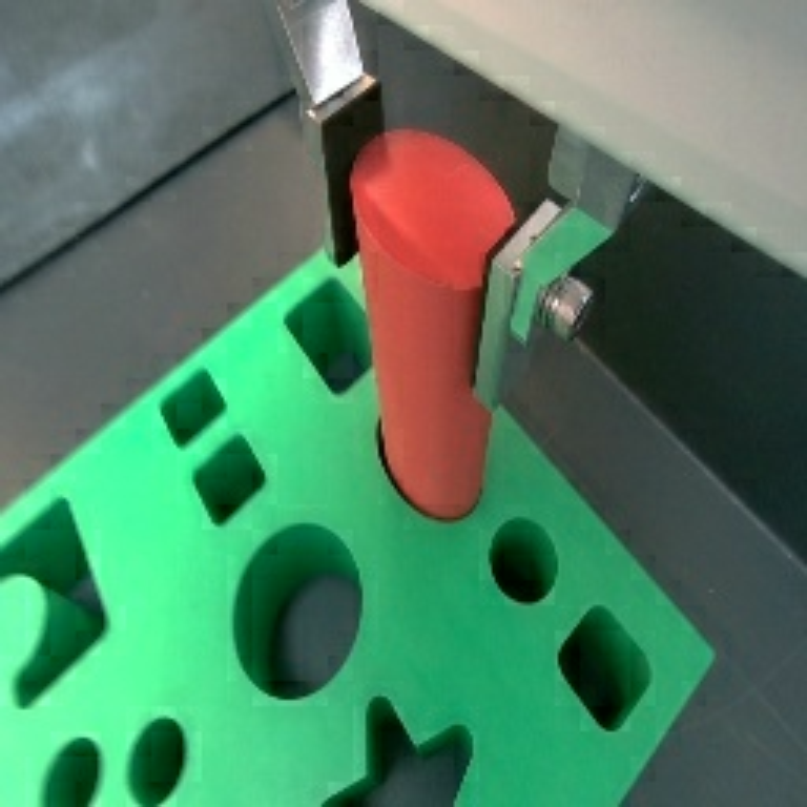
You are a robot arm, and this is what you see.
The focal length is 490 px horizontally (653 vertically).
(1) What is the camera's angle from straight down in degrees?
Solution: 33
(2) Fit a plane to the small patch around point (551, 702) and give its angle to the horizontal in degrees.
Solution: 2
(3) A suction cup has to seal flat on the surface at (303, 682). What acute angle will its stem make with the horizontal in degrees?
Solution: 90
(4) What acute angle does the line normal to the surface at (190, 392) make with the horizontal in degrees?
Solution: 10
